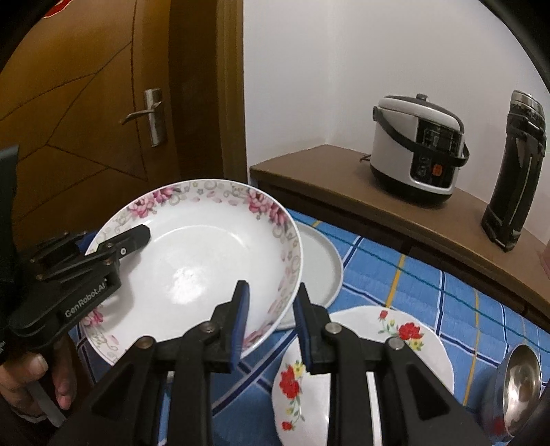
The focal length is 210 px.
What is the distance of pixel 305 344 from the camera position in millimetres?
73

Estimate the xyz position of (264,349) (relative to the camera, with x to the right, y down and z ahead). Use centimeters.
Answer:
(-0.4, 11.2, 18.3)

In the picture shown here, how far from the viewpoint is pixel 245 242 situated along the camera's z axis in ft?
0.570

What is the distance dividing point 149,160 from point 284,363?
522 millimetres

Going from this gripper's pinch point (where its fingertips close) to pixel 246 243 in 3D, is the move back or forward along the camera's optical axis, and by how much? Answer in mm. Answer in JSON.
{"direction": "forward", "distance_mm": 44}

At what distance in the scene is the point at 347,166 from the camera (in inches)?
19.37

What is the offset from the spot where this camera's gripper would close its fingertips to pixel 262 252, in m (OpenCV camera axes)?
(-0.005, -0.022, 0.033)

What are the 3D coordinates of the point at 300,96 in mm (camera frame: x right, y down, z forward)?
(92, -387, 495)

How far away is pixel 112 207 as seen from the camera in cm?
42.1

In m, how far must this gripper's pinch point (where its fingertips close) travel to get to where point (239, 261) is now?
0.044

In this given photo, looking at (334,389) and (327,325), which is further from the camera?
(327,325)

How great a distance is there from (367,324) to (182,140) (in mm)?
533

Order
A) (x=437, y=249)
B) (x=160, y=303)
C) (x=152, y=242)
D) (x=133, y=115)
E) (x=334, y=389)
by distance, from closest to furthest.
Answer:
(x=334, y=389) < (x=160, y=303) < (x=152, y=242) < (x=437, y=249) < (x=133, y=115)

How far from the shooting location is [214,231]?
0.184 m

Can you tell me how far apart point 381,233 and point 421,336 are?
0.215 m

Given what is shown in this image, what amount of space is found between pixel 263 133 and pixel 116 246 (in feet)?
1.373

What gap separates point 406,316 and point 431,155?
281 millimetres

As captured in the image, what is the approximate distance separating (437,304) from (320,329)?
0.805 ft

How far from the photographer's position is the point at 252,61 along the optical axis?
1.085ft

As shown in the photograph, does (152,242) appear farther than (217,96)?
No

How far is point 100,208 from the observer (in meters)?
0.394

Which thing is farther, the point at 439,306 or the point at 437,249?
the point at 437,249

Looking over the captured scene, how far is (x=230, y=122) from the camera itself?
0.365 metres

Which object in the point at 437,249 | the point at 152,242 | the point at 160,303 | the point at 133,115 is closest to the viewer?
the point at 160,303

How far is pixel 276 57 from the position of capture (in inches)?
14.53

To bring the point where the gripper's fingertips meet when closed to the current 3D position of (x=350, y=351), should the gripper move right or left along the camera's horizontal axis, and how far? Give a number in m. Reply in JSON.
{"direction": "right", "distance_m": 0.028}

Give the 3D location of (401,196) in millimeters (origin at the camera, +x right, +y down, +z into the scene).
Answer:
(266, -77, 356)
